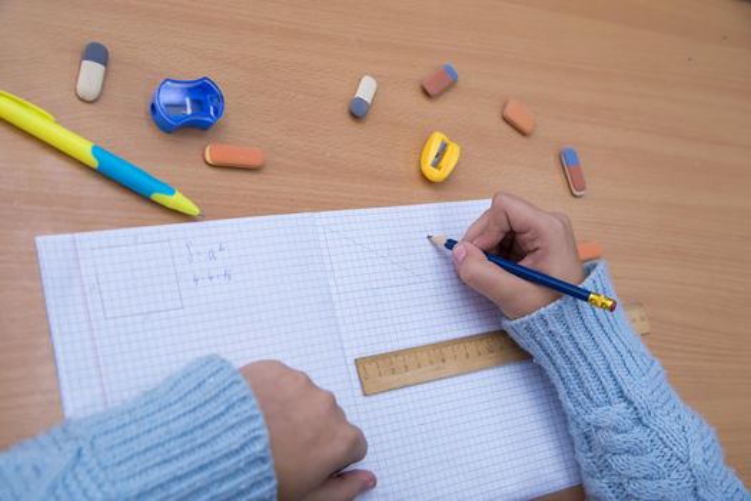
the wooden ruler at column 452, row 358 real width = 0.02 m.
true length of the wooden ruler at column 452, row 358 = 0.17 m.
the orange eraser at column 233, row 156 actual length = 0.04 m.
approx. length of the blue pencil sharpener at column 186, row 103 = 0.04 m.
Euclidean the orange eraser at column 233, row 156–the blue pencil sharpener at column 186, row 103 = 0.04 m.
